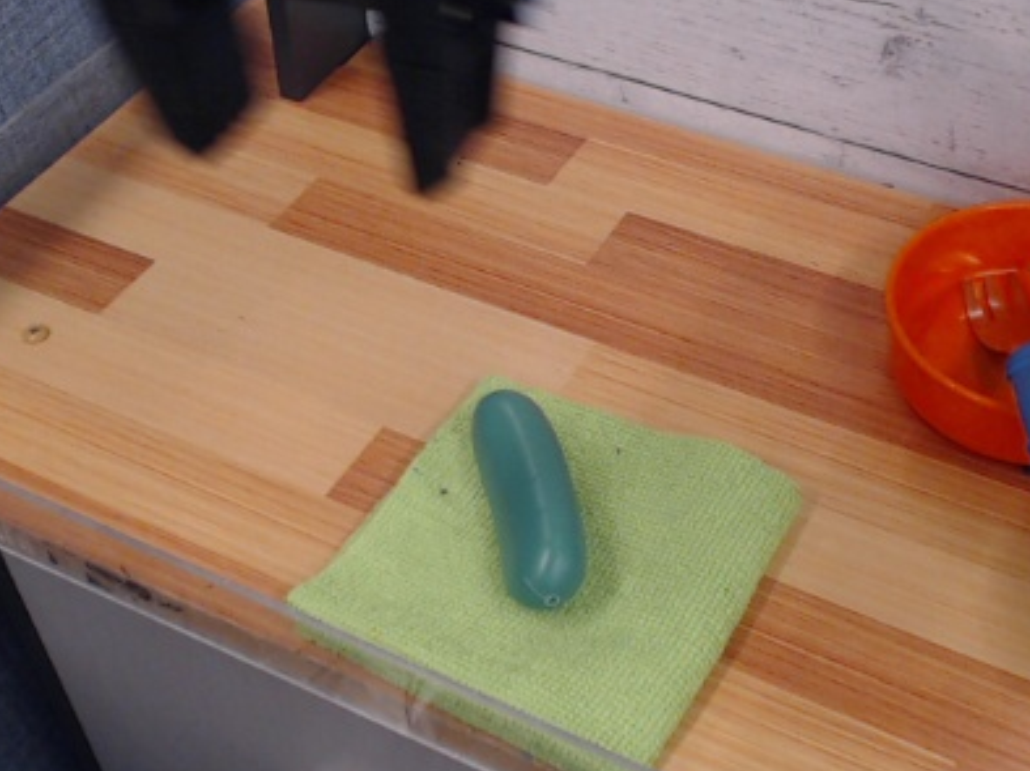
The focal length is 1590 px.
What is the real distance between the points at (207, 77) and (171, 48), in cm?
1.5
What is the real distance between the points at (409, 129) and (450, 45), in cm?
2.4
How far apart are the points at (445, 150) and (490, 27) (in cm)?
2.7
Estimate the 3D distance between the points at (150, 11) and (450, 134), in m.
0.06
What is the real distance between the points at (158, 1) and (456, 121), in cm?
6.5
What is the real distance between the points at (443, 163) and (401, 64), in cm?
2.4
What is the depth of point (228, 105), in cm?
34.5
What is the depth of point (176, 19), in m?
0.32
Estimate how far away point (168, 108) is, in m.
0.33
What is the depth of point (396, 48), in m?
0.30
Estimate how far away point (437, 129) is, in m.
0.31
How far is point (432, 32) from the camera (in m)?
0.29
